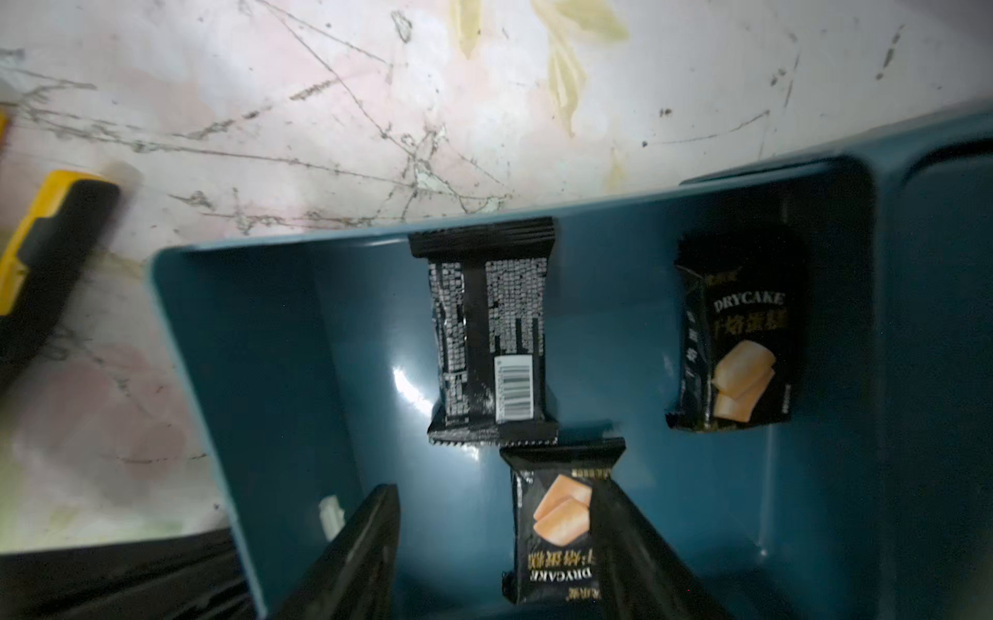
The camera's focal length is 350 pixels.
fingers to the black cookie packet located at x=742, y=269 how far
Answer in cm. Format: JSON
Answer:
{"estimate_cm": 12.0}
